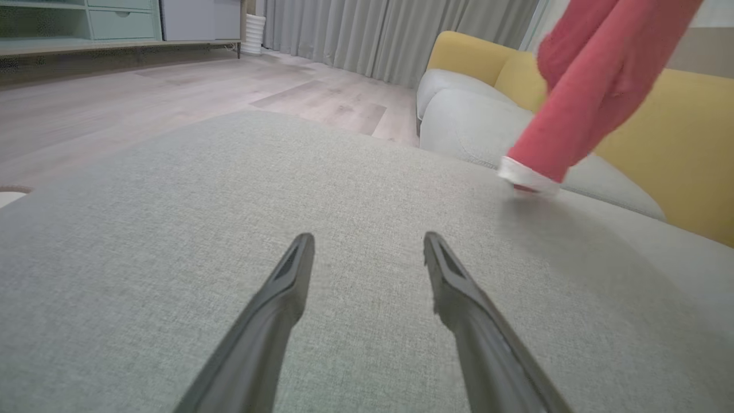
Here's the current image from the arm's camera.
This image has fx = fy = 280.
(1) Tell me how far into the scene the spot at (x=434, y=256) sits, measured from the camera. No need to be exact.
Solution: ~10 cm
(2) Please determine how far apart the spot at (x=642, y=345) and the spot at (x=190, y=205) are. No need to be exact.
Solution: ~37 cm
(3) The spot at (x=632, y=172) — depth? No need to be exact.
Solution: ~84 cm
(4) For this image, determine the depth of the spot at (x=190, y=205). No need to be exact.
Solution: ~22 cm
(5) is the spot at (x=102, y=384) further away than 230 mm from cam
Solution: no
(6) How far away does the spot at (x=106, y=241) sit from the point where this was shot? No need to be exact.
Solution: ~19 cm
